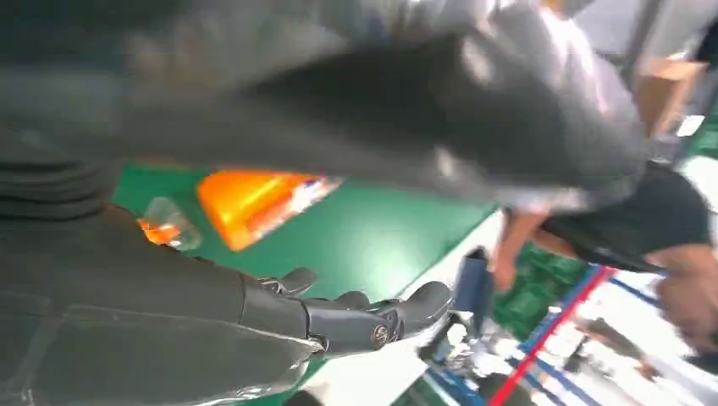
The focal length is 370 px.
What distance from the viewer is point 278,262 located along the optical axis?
1.765ft

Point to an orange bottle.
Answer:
(253, 198)

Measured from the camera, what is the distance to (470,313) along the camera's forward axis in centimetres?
112.2

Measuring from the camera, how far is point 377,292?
2.445 feet

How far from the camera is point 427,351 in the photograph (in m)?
1.111

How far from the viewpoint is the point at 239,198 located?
0.361 m

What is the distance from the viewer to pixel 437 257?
2.802 ft
